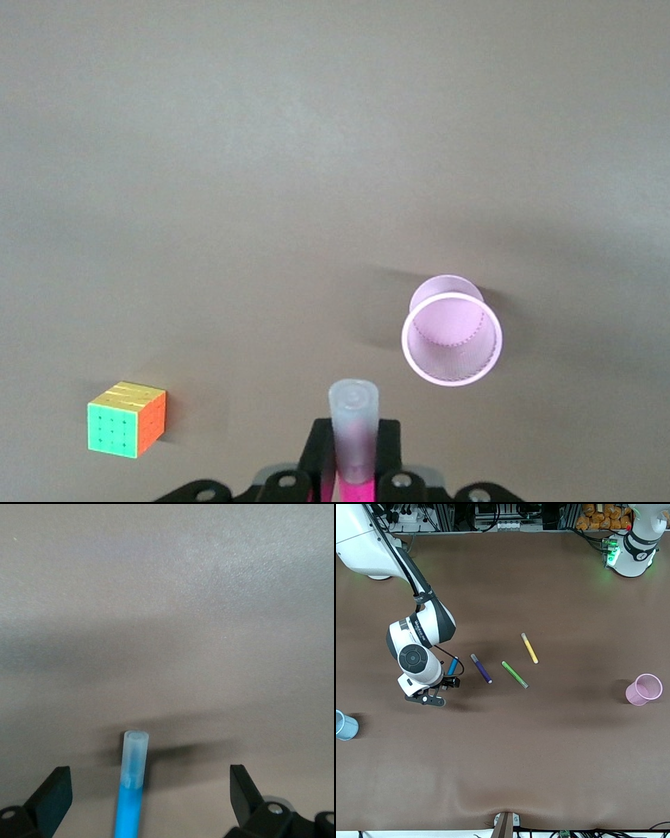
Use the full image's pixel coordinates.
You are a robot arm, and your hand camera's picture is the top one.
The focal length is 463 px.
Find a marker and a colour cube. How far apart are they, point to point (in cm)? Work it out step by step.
Marker: pixel (355, 428), depth ≈ 15.4 cm
Colour cube: pixel (125, 420), depth ≈ 51.0 cm
Difference across the image ≈ 29.5 cm
Depth difference = 51.0 − 15.4 = 35.6 cm
Straight-line distance = √(difference across the image² + depth difference²) = √(29.5² + 35.6²) = 46.2 cm
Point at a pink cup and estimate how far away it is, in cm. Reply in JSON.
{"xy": [453, 331], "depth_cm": 51.1}
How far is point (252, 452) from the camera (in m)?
0.574
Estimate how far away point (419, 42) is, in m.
0.451
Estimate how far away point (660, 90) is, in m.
0.441
